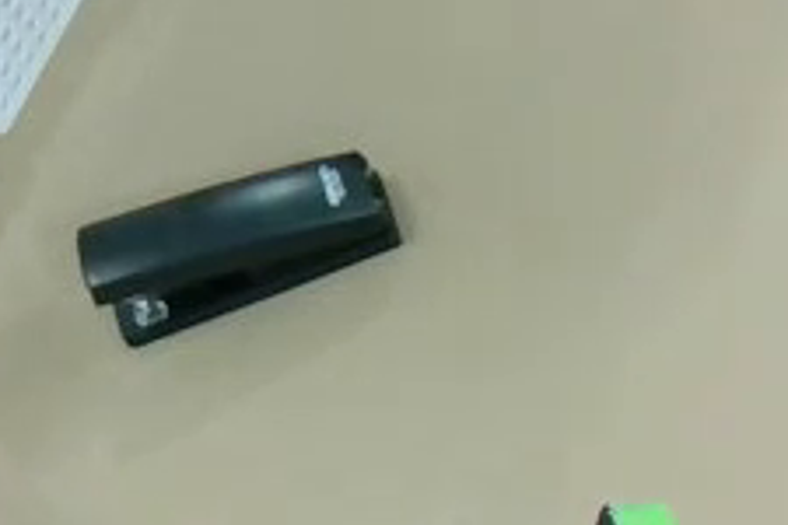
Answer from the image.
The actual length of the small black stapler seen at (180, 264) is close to 0.112 metres.
